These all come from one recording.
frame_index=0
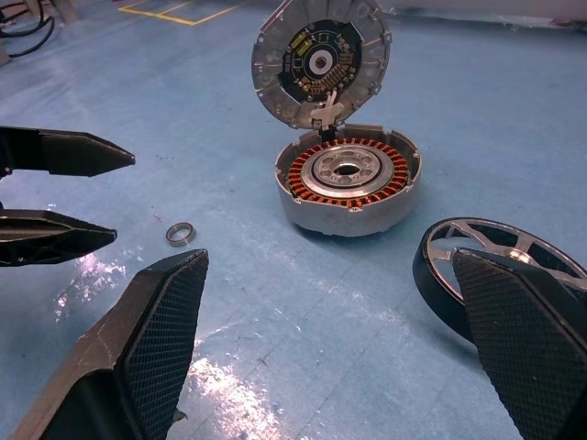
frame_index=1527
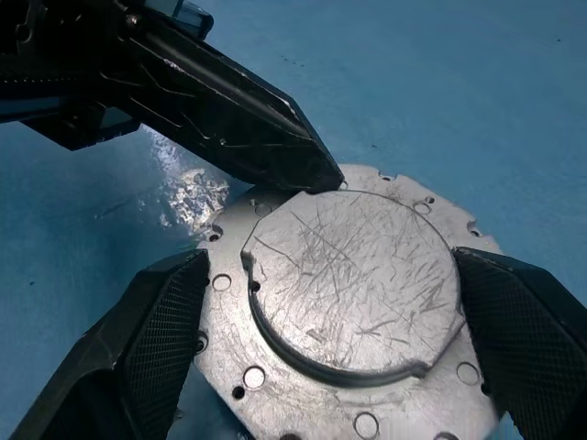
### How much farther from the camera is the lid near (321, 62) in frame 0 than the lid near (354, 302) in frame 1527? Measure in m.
0.152 metres

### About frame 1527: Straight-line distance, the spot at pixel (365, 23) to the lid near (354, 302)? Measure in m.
0.247 metres

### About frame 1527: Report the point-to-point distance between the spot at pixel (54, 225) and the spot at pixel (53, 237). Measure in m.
0.007 metres

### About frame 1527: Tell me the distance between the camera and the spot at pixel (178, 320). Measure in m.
0.078 metres

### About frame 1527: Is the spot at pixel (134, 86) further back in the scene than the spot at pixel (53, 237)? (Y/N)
N

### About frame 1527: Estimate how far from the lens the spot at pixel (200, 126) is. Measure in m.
0.106 metres

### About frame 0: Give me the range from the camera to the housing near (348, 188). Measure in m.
0.231 metres

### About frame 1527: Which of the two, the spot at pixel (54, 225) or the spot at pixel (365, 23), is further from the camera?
the spot at pixel (365, 23)

